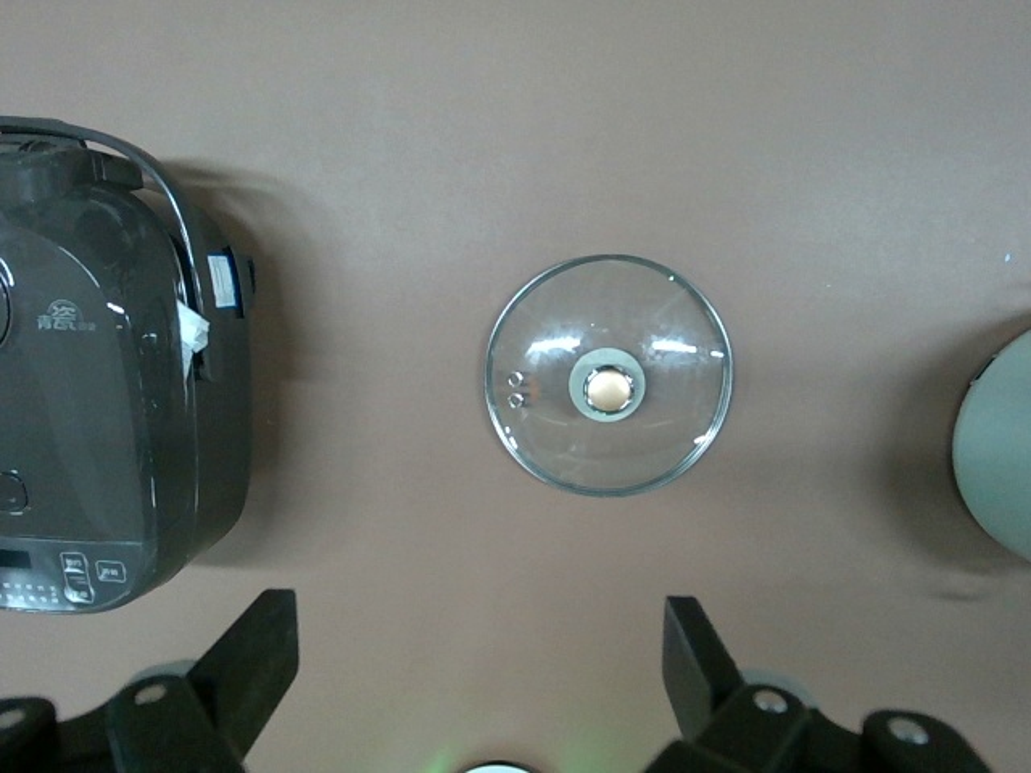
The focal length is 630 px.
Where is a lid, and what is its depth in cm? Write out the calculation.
Pixel: (609, 374)
Endpoints: (485, 376), (732, 376)
Apparent size = 732 - 485 = 247 px
Physical size: about 24.0 cm
Distance from the camera = focal length * physical size / apparent size = 630 * 24.0 / 247 = 61.2 cm
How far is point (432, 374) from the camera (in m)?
0.627
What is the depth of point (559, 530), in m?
0.647
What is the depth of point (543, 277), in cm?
60.2
